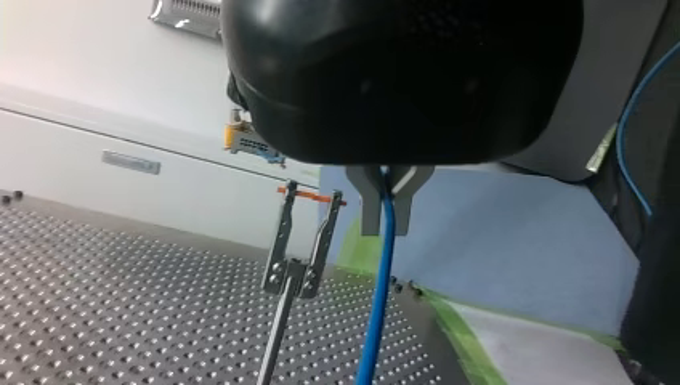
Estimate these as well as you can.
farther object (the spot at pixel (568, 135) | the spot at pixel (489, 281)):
spot at pixel (568, 135)
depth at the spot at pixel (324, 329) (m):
0.482
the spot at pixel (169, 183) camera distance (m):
1.076
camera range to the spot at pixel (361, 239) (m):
0.720
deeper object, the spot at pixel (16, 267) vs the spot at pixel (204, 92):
spot at pixel (204, 92)
